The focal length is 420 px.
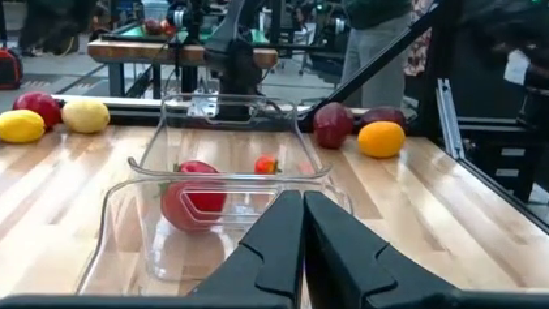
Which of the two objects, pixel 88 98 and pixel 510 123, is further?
pixel 510 123

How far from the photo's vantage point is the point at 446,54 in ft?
2.457

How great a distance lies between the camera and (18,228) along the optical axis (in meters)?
0.424

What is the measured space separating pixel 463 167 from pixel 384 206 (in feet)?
0.696

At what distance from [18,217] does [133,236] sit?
130 mm

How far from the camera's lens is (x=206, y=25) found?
1.749m

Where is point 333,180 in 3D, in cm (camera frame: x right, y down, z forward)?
(8.1, 3.6, 58.7)

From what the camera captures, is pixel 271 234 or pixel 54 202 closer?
pixel 271 234

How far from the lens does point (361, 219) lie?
0.493 metres

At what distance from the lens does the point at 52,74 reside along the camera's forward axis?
398.2 centimetres

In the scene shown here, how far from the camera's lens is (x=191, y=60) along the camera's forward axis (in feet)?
5.570

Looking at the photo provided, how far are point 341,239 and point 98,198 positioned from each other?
0.476m

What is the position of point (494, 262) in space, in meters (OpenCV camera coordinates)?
(0.221, 0.109, 0.430)

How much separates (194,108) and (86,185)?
298 mm

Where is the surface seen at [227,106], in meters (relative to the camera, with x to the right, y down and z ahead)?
(-0.085, -0.088, 0.765)

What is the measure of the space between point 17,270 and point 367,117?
1.821 ft

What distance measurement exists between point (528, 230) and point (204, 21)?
1.529m

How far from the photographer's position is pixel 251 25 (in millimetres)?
720

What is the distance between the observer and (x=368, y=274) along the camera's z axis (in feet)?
0.215

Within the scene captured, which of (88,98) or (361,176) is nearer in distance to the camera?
(361,176)

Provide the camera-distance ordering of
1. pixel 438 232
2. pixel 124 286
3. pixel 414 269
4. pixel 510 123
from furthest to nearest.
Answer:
1. pixel 510 123
2. pixel 438 232
3. pixel 124 286
4. pixel 414 269

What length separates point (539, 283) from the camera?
40.3 cm

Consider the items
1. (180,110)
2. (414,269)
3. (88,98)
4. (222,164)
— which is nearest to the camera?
(414,269)
